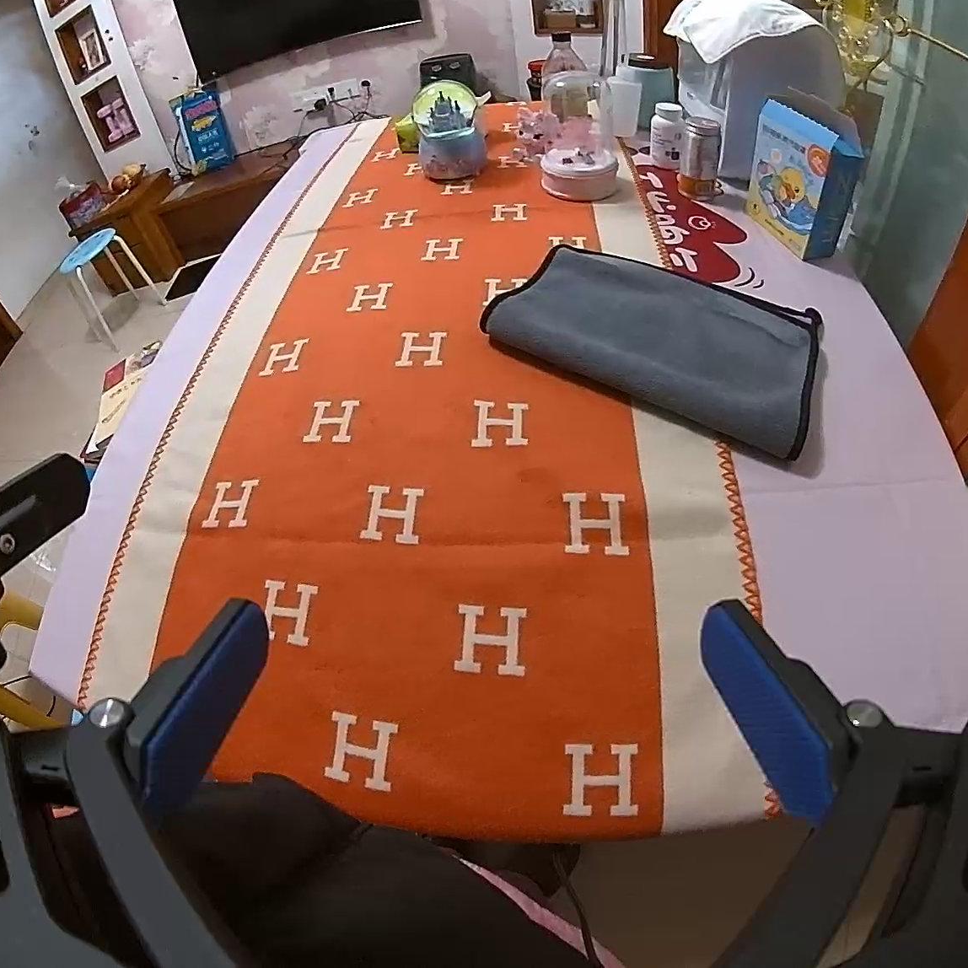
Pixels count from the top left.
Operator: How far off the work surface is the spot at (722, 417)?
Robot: 1.9 centimetres
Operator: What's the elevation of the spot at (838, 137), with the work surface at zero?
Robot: 17.2 centimetres
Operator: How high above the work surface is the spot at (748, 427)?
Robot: 2.0 centimetres
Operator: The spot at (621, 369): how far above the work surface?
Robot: 2.1 centimetres
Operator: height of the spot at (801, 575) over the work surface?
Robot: 0.0 centimetres
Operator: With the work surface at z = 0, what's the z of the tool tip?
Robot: 20.3 centimetres
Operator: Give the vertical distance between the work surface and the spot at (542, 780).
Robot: 0.0 centimetres
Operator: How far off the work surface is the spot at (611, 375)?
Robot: 1.7 centimetres
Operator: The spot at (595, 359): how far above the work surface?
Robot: 2.2 centimetres
